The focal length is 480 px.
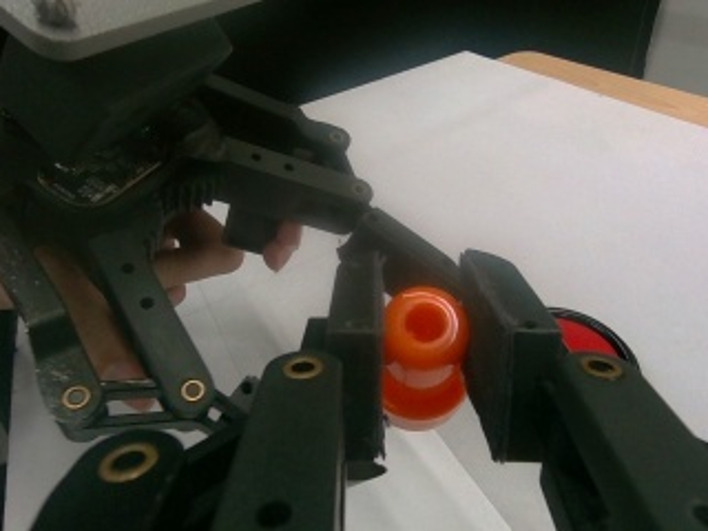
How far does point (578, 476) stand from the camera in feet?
0.204

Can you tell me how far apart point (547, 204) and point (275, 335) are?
0.195 metres

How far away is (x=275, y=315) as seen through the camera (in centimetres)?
27.5

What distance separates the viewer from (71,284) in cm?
12.1

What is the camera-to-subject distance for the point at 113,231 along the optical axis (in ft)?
0.388

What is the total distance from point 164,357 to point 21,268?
36 millimetres

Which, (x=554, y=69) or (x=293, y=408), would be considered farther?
(x=554, y=69)

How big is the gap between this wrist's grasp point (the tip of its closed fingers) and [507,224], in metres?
0.213

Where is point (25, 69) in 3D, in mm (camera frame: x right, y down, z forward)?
(-62, -37, 94)

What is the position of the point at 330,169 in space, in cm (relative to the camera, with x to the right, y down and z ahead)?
(-0.8, -3.3, 16.4)

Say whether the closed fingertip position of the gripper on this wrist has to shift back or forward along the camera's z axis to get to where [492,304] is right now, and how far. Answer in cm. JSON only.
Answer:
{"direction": "back", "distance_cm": 3.3}

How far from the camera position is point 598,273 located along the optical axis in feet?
0.849

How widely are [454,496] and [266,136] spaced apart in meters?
0.149

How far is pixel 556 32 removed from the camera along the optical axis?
1047 mm

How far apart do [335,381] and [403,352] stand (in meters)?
0.028

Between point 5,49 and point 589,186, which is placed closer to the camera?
point 5,49

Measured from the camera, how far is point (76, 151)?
0.104 metres

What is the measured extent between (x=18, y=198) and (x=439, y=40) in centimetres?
69.1

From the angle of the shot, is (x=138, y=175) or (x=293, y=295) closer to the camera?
(x=138, y=175)

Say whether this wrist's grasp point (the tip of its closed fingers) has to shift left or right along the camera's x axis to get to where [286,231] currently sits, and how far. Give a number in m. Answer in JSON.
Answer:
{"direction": "left", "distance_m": 0.037}

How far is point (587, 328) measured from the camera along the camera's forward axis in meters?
0.216

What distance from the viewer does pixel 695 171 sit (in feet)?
1.042

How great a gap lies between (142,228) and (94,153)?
0.021m

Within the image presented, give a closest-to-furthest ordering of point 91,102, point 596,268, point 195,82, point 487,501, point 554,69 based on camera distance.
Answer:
point 91,102
point 195,82
point 487,501
point 596,268
point 554,69

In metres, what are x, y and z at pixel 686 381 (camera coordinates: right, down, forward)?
(0.145, 0.051, 0.200)

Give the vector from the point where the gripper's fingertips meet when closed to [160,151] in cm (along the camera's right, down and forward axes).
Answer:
(-6.5, -3.6, 1.5)

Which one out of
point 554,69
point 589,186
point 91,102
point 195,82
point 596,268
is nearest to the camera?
point 91,102
